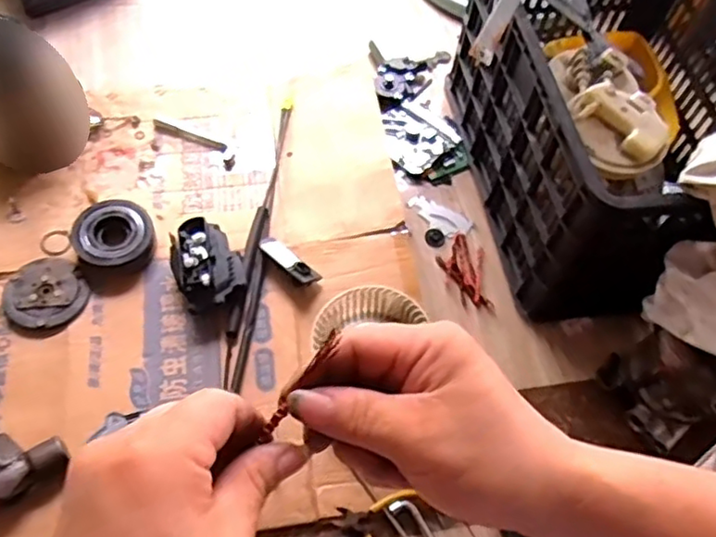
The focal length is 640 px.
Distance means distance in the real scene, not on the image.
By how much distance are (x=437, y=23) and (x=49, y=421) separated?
92.6 cm

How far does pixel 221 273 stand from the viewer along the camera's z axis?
0.820 metres

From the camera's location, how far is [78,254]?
85.0 centimetres

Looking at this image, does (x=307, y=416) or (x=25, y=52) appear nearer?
(x=307, y=416)

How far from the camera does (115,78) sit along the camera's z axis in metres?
1.090

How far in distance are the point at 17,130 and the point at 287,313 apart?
48.4cm

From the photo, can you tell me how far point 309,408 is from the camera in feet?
0.900

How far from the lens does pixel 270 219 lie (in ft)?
3.012

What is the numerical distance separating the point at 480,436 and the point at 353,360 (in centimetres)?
6.3

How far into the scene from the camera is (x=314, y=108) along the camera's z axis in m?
1.008

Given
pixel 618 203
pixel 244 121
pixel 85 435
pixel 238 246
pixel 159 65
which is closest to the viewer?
pixel 618 203

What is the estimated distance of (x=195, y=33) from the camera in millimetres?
1176

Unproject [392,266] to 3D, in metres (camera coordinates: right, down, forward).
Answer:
(0.047, -0.003, 0.876)

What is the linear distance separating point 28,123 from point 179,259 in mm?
336

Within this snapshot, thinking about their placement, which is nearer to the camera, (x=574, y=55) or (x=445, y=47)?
(x=574, y=55)

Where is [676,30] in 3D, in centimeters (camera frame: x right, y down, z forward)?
(48.9, -36.6, 97.7)

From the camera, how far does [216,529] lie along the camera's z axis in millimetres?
231

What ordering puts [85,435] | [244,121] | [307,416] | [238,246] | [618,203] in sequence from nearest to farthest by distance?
[307,416] → [618,203] → [85,435] → [238,246] → [244,121]

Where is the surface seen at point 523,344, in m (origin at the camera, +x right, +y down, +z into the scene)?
(0.227, 0.104, 0.870)

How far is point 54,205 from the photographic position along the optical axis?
0.923 m

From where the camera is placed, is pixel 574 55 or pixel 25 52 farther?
pixel 25 52

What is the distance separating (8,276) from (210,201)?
0.286 meters

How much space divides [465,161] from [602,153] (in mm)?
319
